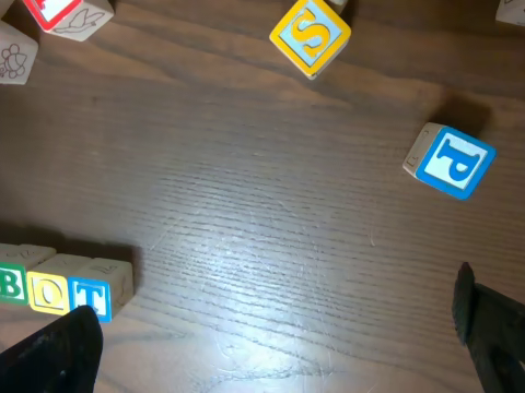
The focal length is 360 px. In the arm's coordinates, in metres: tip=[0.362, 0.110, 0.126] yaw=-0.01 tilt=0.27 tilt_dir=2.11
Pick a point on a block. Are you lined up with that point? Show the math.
Block: at (450, 158)
Going straight down, the gripper lands at: (299, 209)
Gap right in the picture: about 0.076 m
Gap up in the picture: about 0.037 m
Picture right, in the arm's axes = (cos(yaw), sin(yaw)) = (cos(-0.01), sin(-0.01)) = (1.000, -0.010)
Picture up, in the arm's axes = (-sin(yaw), cos(yaw)) = (0.010, 1.000)
Move = gap right * picture right + gap up * picture up = 0.076 * (1.000, -0.010) + 0.037 * (0.010, 1.000) = (0.076, 0.036) m
Goal = tip + move = (0.362, 0.110) + (0.076, 0.036) = (0.438, 0.146) m
Length of the move = sqrt(0.076^2 + 0.036^2) = 0.084 m
Lined up (within 0.02 m)? 0.084 >= 0.02, so no
